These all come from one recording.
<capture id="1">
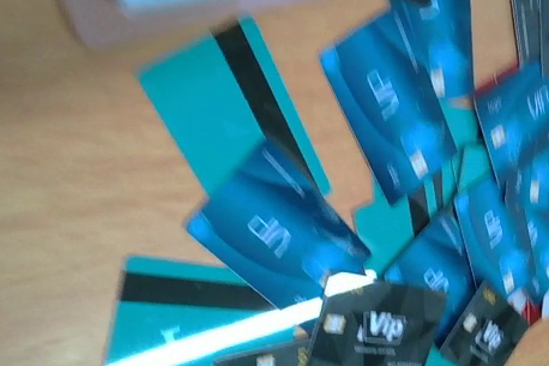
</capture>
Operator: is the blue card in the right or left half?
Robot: right
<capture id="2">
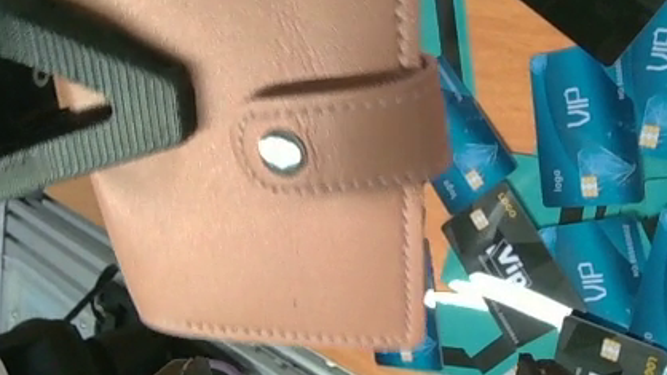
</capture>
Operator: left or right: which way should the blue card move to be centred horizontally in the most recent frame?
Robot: left
